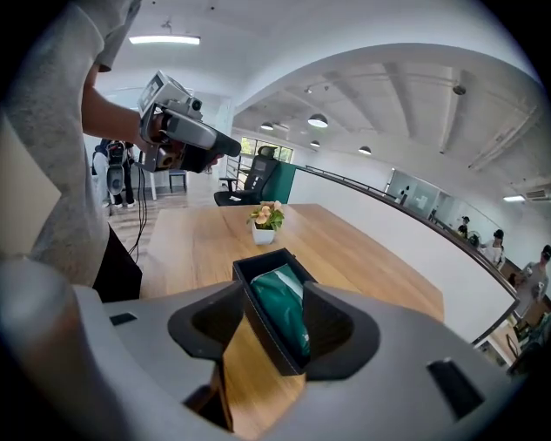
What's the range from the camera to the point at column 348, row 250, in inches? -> 20.8 inches.
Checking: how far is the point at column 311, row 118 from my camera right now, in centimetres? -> 272.8 centimetres.
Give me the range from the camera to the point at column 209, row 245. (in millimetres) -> 385 millimetres.
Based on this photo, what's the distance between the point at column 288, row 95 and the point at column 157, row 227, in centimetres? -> 541.8 centimetres.
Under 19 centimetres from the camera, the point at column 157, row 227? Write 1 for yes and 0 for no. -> 0
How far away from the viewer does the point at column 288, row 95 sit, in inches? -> 137.4 inches.
